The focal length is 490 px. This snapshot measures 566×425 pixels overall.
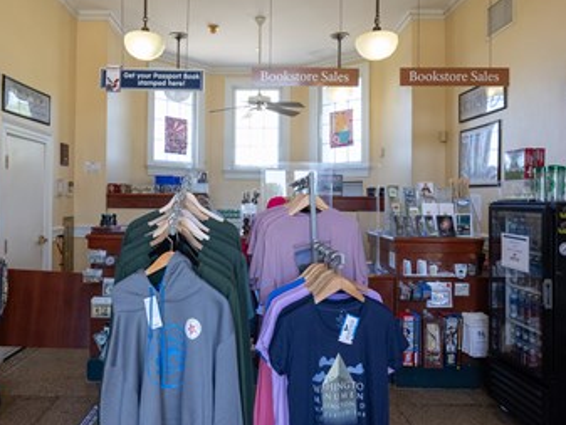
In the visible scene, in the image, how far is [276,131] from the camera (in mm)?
9297

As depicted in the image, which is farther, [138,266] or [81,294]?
[81,294]

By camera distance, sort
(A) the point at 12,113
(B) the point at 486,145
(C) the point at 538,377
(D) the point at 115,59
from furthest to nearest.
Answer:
1. (D) the point at 115,59
2. (B) the point at 486,145
3. (A) the point at 12,113
4. (C) the point at 538,377

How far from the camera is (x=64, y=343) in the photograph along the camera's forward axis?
12.4 feet

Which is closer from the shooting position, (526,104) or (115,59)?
(526,104)

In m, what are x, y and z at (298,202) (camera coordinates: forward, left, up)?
(2.71, -0.07, 0.06)

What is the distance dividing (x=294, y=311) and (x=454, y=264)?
2679mm

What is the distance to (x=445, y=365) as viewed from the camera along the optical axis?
13.9 ft

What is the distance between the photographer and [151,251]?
206 centimetres

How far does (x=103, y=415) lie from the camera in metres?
1.72

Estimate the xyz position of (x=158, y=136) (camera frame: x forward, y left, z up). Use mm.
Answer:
(8354, 2214, 1336)

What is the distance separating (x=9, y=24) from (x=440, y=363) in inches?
198

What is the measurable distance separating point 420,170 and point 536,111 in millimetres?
2113

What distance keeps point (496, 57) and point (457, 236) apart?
2183 millimetres

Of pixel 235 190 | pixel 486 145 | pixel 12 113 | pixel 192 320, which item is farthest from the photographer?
pixel 235 190

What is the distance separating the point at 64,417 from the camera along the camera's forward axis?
3.47 metres

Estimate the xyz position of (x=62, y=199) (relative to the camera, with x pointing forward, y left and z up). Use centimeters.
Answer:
(581, 275, 17)

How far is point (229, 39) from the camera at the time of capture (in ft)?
24.9

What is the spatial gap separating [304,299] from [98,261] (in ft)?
7.96

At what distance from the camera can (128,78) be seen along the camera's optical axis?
435cm

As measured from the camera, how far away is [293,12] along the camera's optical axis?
21.6ft

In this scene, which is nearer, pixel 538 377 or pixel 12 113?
pixel 538 377

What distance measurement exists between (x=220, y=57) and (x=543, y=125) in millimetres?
5714
